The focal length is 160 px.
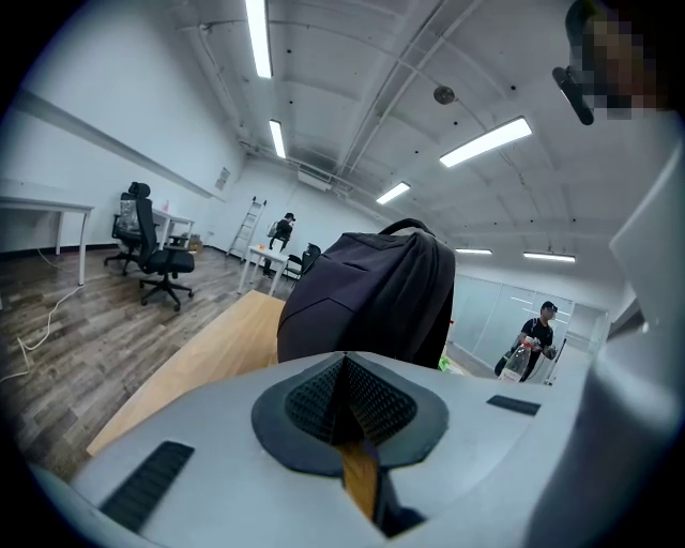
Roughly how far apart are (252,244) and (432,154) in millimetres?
4921

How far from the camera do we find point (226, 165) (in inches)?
125.61

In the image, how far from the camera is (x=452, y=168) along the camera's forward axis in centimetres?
260.4

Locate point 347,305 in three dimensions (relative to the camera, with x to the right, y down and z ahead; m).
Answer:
(0.005, 0.042, 0.207)

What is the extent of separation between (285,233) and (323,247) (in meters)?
1.346

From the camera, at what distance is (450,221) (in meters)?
4.645

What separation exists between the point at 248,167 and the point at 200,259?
308.8 centimetres

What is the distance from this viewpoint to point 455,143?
200.0 centimetres

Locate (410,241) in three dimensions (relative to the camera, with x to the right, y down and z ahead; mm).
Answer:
(101, -49, 232)

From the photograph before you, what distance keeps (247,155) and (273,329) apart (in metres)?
5.658

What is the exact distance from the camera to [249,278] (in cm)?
315.5

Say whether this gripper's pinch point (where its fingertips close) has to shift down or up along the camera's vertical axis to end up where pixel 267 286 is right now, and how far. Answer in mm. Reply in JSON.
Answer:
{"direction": "down", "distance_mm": 213}

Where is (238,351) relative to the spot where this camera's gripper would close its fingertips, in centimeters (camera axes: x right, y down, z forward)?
(-27.5, 14.5, 23.5)

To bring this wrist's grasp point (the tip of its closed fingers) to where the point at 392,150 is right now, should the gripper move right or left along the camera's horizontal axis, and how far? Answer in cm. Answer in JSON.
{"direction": "right", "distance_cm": 102.2}

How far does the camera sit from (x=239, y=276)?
9.936 ft

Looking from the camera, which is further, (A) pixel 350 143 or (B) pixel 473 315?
(B) pixel 473 315

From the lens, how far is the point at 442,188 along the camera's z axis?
3.369 metres

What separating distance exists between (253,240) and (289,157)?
7.963 ft

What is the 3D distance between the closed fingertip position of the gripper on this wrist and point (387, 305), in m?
0.102

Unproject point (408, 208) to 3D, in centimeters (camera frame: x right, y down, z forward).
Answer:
(210.0, -212.3, 483.3)

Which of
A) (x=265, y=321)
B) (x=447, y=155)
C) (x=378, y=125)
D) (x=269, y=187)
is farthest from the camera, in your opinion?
(x=269, y=187)

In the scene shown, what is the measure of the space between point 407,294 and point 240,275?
3.664 meters

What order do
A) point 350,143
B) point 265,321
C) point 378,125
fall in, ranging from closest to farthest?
point 265,321, point 378,125, point 350,143

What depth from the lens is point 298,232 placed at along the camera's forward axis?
14.722 feet

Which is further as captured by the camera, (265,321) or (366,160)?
(366,160)

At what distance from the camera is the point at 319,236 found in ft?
15.169
